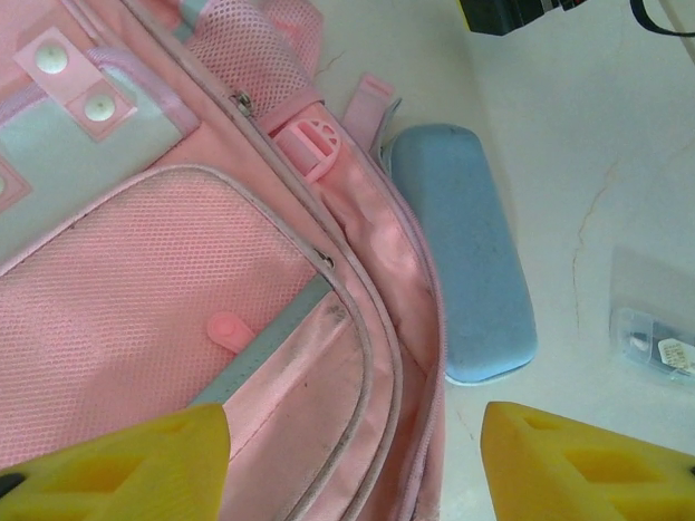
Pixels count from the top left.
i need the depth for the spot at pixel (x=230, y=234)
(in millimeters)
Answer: The depth is 196 millimeters.
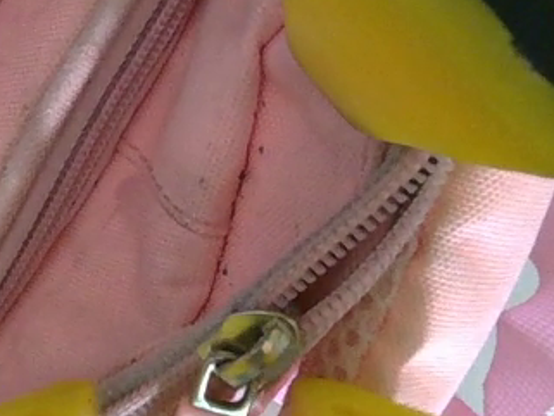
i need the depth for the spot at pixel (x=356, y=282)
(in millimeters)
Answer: The depth is 92 millimeters.
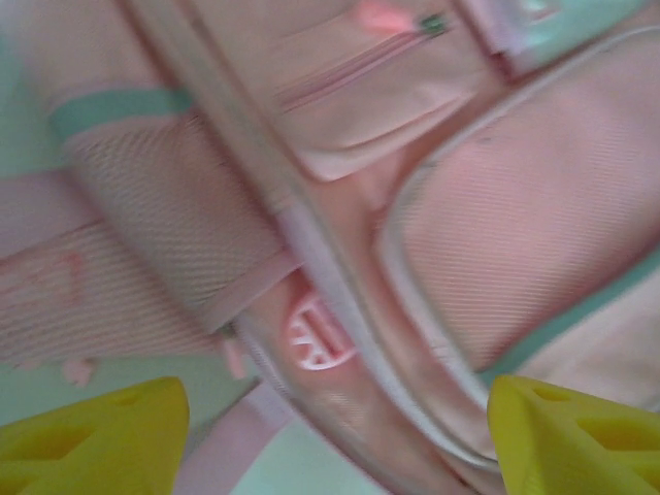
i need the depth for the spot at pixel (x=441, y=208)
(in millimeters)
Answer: The depth is 170 millimeters.
